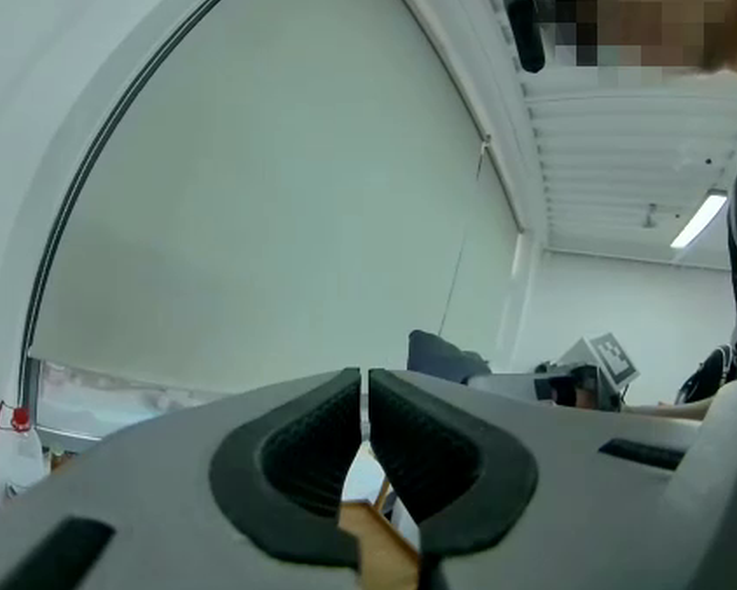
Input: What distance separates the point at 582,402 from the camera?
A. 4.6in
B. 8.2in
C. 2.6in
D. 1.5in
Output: B.
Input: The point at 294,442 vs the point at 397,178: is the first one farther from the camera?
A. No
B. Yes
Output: A.
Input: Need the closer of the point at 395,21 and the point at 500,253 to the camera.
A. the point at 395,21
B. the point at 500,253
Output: A.
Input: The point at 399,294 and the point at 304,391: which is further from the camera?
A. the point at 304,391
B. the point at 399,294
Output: B.
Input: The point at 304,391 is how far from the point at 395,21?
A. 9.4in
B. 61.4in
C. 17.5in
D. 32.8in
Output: B.
